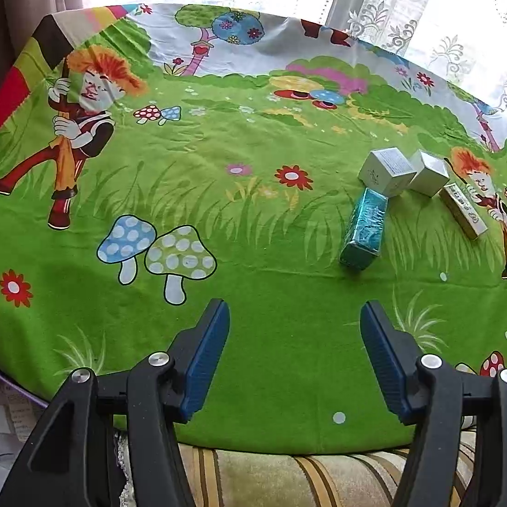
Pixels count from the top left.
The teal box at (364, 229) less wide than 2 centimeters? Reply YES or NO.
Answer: NO
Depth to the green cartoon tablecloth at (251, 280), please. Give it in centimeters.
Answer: 21.9 centimeters
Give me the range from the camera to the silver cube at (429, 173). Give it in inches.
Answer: 11.9 inches
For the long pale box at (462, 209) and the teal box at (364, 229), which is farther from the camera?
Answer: The long pale box
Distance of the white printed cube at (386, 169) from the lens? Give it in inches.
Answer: 10.8 inches
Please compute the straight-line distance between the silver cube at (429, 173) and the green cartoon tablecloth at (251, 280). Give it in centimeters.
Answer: 23.4 centimeters
